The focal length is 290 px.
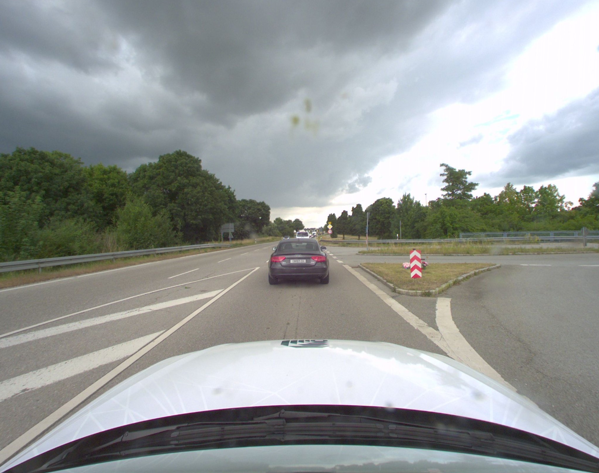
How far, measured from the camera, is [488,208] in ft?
168

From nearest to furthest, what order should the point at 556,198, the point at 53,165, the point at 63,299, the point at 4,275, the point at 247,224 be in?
the point at 63,299 < the point at 4,275 < the point at 53,165 < the point at 556,198 < the point at 247,224

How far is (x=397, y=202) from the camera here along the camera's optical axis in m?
52.8

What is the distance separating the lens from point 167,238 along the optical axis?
928 inches

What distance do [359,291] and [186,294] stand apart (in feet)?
14.6

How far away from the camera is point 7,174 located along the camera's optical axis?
23.1 meters

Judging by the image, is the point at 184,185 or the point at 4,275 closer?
the point at 4,275

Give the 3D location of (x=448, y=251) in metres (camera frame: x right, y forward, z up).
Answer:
(10.23, 19.56, -1.03)

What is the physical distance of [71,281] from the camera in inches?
388

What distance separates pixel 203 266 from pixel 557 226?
4168cm

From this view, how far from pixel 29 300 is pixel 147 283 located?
2.80 metres

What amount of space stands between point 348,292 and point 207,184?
3015 cm

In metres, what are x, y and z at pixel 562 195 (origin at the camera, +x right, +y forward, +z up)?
(44.56, 48.10, 6.93)

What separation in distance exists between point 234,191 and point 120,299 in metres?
43.6

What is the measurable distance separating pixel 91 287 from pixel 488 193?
61.8m

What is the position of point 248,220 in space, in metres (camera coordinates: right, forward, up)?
(-11.98, 66.46, 3.66)

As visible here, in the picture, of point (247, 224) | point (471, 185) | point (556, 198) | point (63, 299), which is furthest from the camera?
point (247, 224)

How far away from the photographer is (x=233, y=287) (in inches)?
325

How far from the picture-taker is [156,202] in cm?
3096

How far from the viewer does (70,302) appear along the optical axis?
6.72 meters

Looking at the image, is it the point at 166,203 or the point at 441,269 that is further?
the point at 166,203

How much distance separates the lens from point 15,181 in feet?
77.8

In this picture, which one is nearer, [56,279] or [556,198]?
[56,279]
